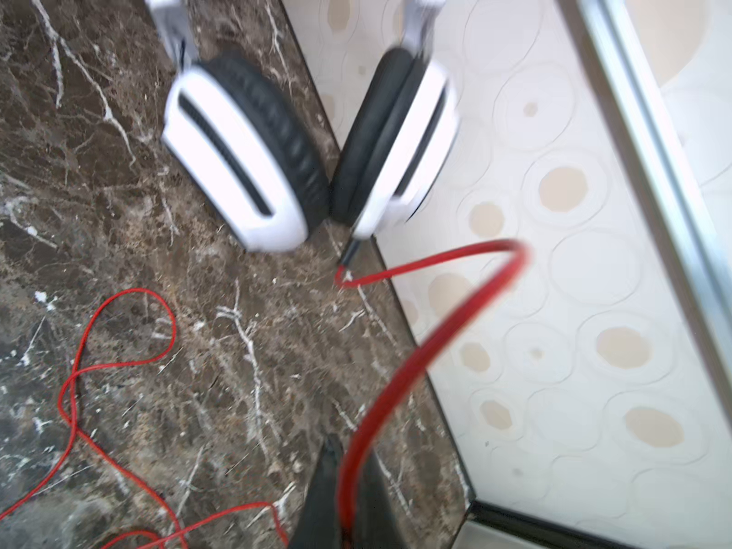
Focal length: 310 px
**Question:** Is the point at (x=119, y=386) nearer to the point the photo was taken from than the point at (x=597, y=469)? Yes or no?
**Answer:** Yes

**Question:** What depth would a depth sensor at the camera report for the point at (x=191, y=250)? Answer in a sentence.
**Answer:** In this image, the depth of the point at (x=191, y=250) is roughly 38.6 centimeters.

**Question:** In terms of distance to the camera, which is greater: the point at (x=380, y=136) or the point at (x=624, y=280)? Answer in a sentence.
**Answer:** For the point at (x=380, y=136) versus the point at (x=624, y=280), the deeper object is the point at (x=624, y=280).

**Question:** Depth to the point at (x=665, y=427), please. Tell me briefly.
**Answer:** The point at (x=665, y=427) sits 45.0 centimeters from the camera.

